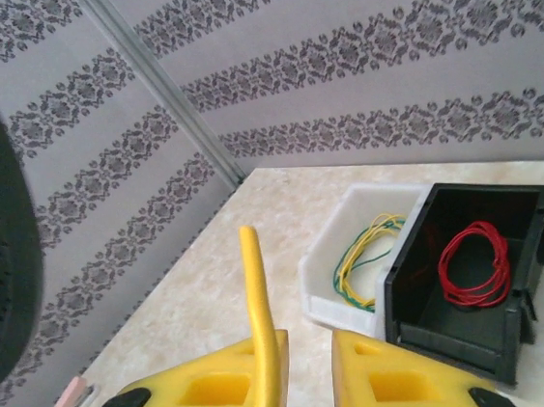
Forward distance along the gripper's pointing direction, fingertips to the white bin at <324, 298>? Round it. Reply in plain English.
Ignoring sideways offset, the white bin at <324, 298> is ahead of the fingertips along the tool axis by 30 centimeters.

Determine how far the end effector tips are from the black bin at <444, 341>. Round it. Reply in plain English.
From the fingertips, the distance to the black bin at <444, 341> comes to 29 centimeters.

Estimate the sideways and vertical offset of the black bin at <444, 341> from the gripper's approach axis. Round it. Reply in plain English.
In the gripper's own frame, pointing the fingers straight at the black bin at <444, 341> calls for a shift of 12 centimeters to the right and 19 centimeters down.

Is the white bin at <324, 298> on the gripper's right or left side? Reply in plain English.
For alignment with the white bin at <324, 298>, the direction of travel is right.

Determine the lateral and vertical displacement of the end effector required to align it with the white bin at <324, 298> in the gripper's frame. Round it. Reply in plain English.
To center the white bin at <324, 298> on the tool axis, the gripper moves 2 centimeters to the right and 23 centimeters down.

